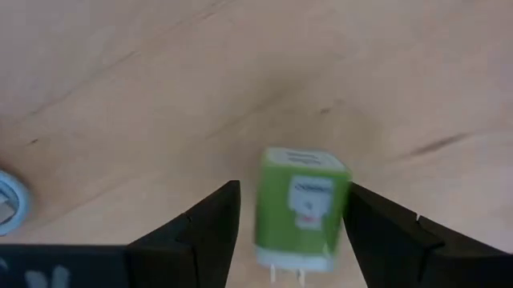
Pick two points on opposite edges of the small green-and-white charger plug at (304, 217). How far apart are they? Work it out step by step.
True span ≈ 2.8 cm
Opposite edges: (256, 210), (341, 223)
Apparent span = √((341 - 256)² + (223 - 210)²) = 86 px
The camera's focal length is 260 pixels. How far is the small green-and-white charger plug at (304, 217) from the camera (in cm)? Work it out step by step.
Distance from the camera = focal length · true span / apparent span = 260 · 2.8 / 86 = 8.5 cm
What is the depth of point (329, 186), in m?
0.082
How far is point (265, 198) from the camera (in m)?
0.083
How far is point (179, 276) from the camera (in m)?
0.046
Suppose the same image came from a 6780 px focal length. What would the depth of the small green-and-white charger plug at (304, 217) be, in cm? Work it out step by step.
Distance from the camera = focal length · true span / apparent span = 6780 · 2.8 / 86 = 220.7 cm
